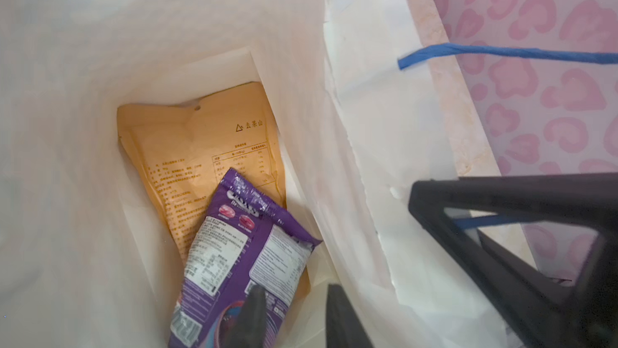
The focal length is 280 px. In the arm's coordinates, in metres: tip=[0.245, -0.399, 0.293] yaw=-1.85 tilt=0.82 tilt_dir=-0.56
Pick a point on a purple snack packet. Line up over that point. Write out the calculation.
Purple snack packet: pixel (242, 251)
Going straight down, the gripper lands at: (235, 261)
Gap right in the picture ≈ 0.007 m
Gap up in the picture ≈ 0.008 m
Picture right, in the arm's axes = (cos(yaw), sin(yaw)) = (cos(-1.85), sin(-1.85)) = (-0.276, -0.961)
Picture up, in the arm's axes = (-sin(yaw), cos(yaw)) = (0.961, -0.276)
Move = gap right × picture right + gap up × picture up = 0.007 × (-0.276, -0.961) + 0.008 × (0.961, -0.276) = (0.006, -0.009) m
Goal = tip + move = (0.245, -0.399) + (0.006, -0.009) = (0.251, -0.408) m
Length of the move = √(0.006² + (-0.009)²) = 0.011 m
Lined up already (within 0.02 m)? 0.011 < 0.02, so yes
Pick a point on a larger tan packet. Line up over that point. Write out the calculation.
Larger tan packet: pixel (199, 150)
Going straight down, the gripper lands at: (235, 261)
Gap right in the picture ≈ -0.044 m
Gap up in the picture ≈ 0.109 m
Picture right, in the arm's axes = (cos(yaw), sin(yaw)) = (cos(-1.85), sin(-1.85)) = (-0.276, -0.961)
Picture up, in the arm's axes = (-sin(yaw), cos(yaw)) = (0.961, -0.276)
Move = gap right × picture right + gap up × picture up = -0.044 × (-0.276, -0.961) + 0.109 × (0.961, -0.276) = (0.117, 0.012) m
Goal = tip + move = (0.245, -0.399) + (0.117, 0.012) = (0.362, -0.387) m
Length of the move = √(0.117² + 0.012²) = 0.118 m
Lined up already (within 0.02 m)? 0.118 ≥ 0.02, so no
